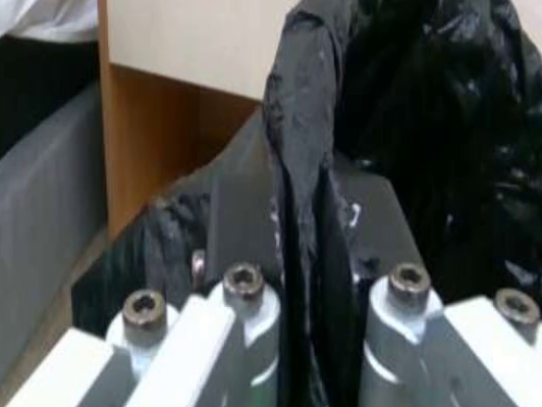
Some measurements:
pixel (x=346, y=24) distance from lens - 6.0 inches
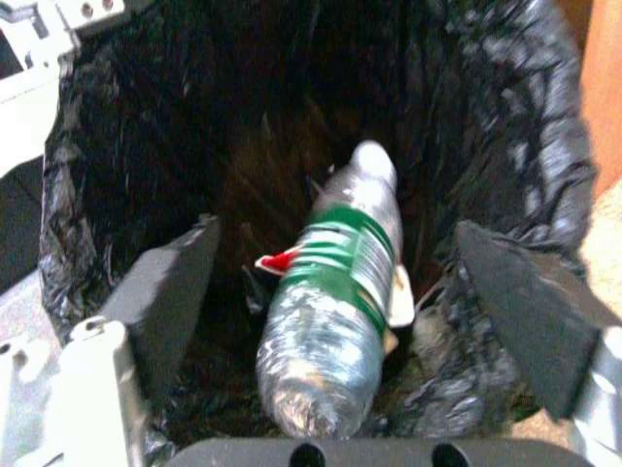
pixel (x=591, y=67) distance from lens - 14.6 inches
